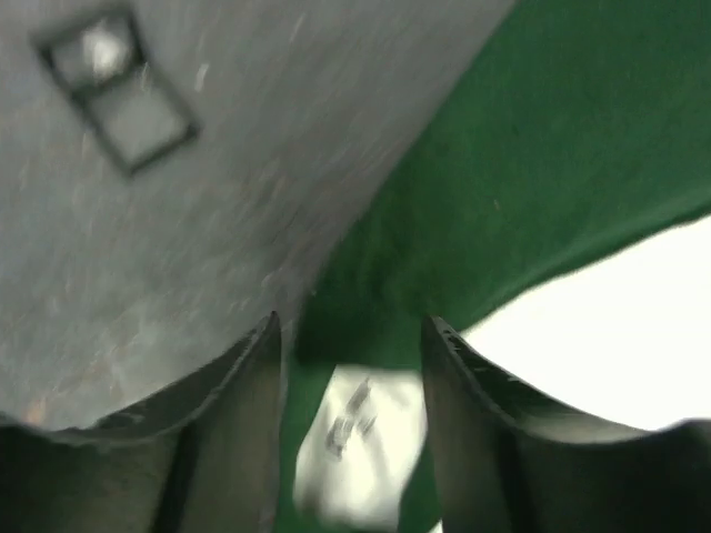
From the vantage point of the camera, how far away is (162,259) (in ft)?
1.258

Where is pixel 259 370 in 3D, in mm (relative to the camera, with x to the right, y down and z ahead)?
(-22, 24, 110)

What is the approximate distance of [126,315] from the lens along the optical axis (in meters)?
0.372

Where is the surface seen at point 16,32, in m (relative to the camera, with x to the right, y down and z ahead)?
(-0.269, -0.186, 0.379)

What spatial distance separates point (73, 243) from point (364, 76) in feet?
0.944

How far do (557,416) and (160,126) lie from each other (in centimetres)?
39.7

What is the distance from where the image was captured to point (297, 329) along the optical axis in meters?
0.389

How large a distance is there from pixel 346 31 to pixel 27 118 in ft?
0.915

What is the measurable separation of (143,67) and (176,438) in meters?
0.411

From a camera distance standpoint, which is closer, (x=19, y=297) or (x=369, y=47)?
(x=19, y=297)

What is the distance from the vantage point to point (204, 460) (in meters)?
0.070

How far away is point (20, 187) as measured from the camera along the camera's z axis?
365mm

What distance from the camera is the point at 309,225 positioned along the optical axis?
41.6 cm

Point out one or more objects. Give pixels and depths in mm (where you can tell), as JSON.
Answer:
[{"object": "small black square box", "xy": [113, 89], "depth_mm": 388}, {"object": "white label", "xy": [352, 445]}]

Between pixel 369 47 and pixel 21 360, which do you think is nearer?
pixel 21 360

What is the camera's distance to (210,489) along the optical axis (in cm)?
7.4

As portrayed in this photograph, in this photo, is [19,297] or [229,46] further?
[229,46]

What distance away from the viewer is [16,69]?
1.231 feet
